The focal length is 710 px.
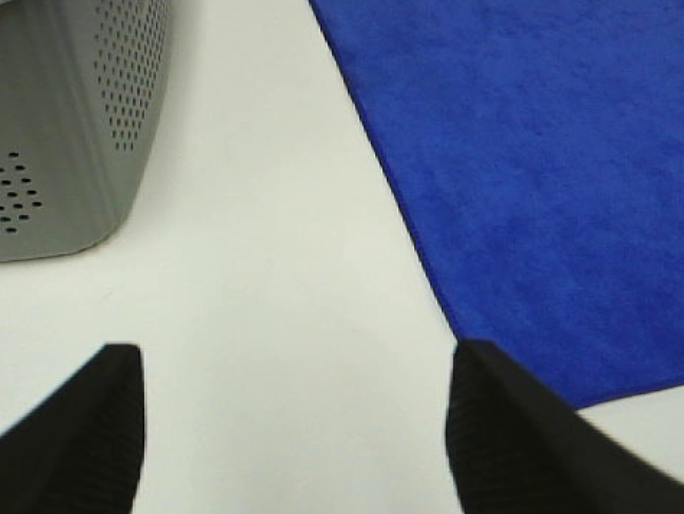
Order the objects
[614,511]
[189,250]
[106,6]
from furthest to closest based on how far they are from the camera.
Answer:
[189,250], [106,6], [614,511]

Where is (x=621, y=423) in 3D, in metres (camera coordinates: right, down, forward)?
(0.144, 0.086, 0.390)

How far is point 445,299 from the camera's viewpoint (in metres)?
0.428

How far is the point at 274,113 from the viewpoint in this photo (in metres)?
0.518

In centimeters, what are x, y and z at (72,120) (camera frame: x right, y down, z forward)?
(-13.7, -6.9, 35.3)

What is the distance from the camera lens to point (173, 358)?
0.399m

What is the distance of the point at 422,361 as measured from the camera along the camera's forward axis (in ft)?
1.329

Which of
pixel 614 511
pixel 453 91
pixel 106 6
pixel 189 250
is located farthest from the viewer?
pixel 453 91

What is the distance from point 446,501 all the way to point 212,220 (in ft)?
0.711

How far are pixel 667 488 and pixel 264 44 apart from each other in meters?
0.532

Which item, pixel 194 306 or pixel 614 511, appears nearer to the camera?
pixel 614 511

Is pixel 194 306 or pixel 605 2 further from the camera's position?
pixel 605 2

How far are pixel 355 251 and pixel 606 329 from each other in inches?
5.89

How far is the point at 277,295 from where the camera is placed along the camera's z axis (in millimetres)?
426

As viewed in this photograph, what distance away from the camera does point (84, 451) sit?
0.295 ft

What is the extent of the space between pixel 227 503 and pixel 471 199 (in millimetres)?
242

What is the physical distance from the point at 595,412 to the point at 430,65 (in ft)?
0.935

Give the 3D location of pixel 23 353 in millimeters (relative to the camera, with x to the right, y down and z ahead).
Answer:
(-179, 54, 397)

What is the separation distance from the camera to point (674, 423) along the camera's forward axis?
39.2 cm

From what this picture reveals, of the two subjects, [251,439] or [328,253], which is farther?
[328,253]

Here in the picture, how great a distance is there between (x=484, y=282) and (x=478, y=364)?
334mm

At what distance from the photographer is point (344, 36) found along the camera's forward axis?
0.568 metres

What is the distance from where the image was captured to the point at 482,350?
115mm
